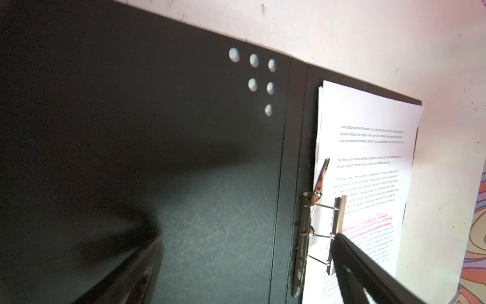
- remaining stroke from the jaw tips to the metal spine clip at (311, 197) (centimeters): 6.2
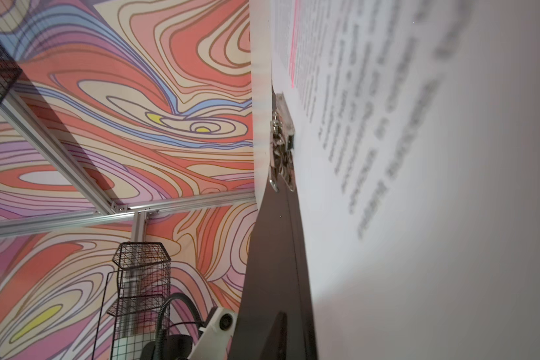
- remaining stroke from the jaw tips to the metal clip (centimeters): 7.2
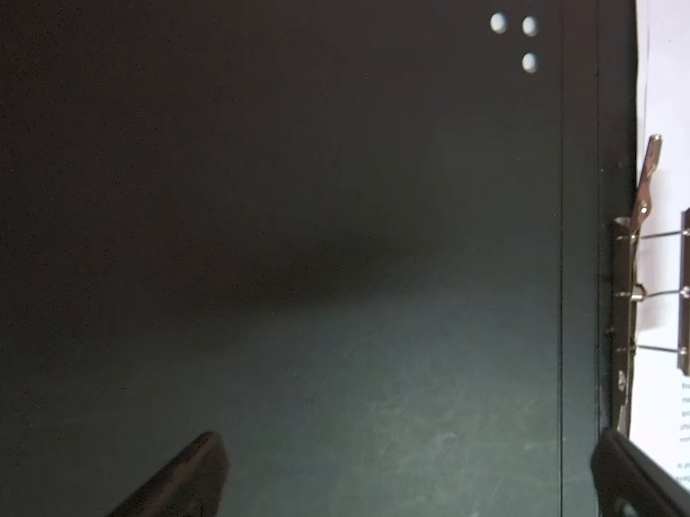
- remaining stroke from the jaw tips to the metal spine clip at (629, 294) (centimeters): 8.1
